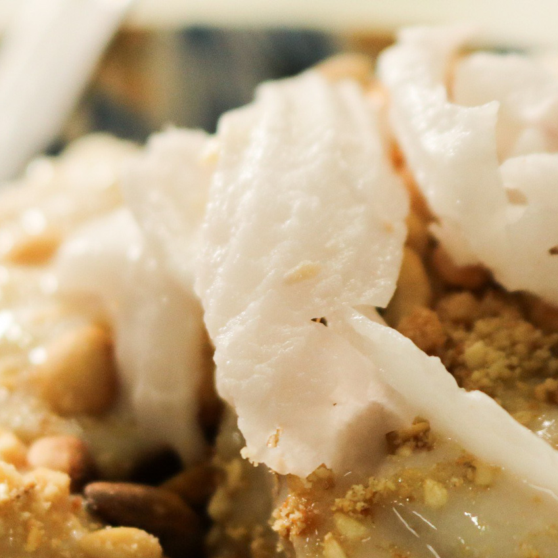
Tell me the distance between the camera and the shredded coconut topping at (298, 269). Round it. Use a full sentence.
The shredded coconut topping at (298, 269) appears at a camera distance of 13 cm.
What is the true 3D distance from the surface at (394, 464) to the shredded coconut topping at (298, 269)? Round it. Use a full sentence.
Measured in 3D, the distance from the surface at (394, 464) to the shredded coconut topping at (298, 269) is 2 cm.
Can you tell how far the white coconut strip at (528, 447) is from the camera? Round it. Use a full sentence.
From where the picture was taken, the white coconut strip at (528, 447) is about 12 cm away.
